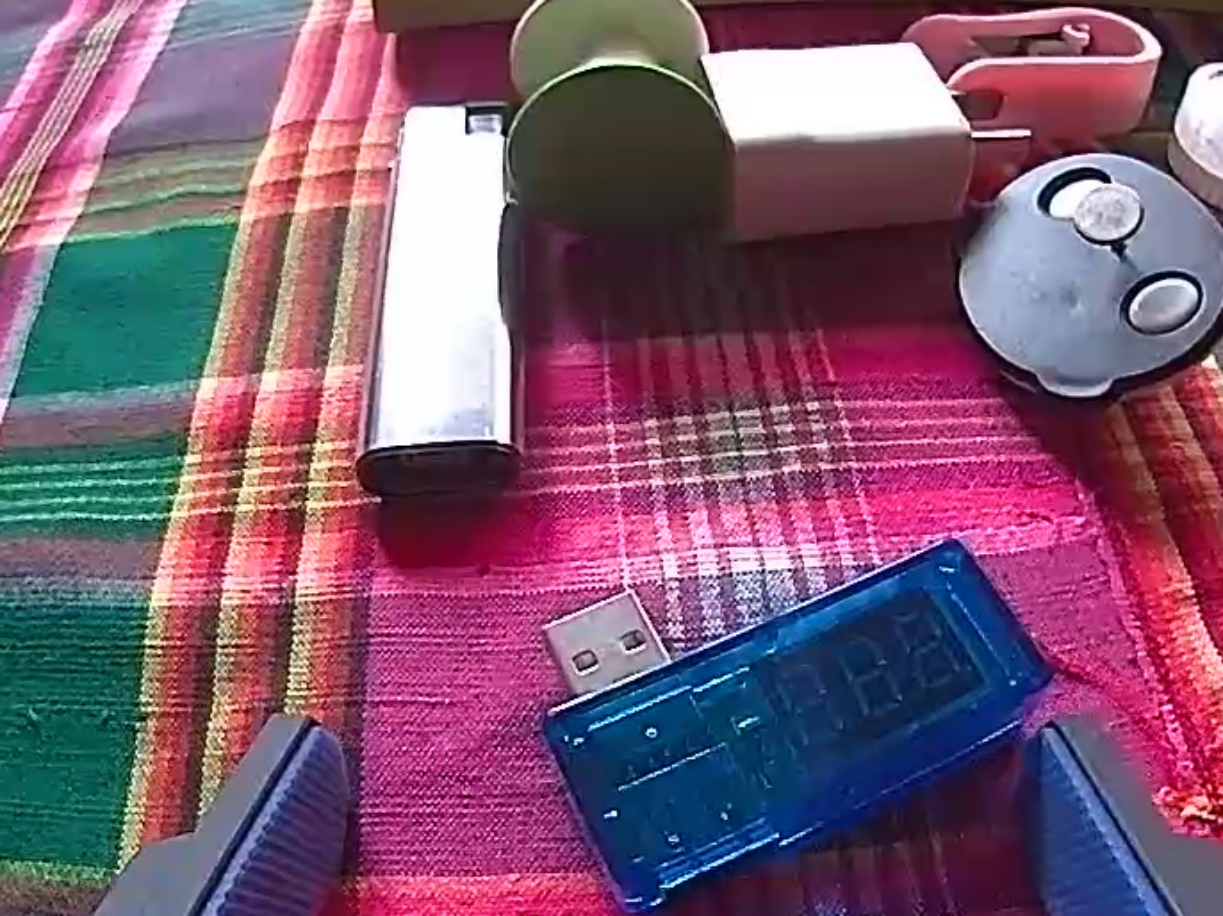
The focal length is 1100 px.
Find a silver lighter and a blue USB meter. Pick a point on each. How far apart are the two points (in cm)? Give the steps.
Silver lighter: at (448, 316), depth ≈ 15.3 cm
Blue USB meter: at (863, 694), depth ≈ 11.4 cm
Offset in the image plane ≈ 6.9 cm
Depth offset = 15.3 - 11.4 = 3.9 cm
Distance = √(offset in the image plane² + depth offset²) = √(6.9² + 3.9²) = 7.9 cm
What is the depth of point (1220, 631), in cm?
13.1
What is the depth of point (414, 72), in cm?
20.9
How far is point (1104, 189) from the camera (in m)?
0.15
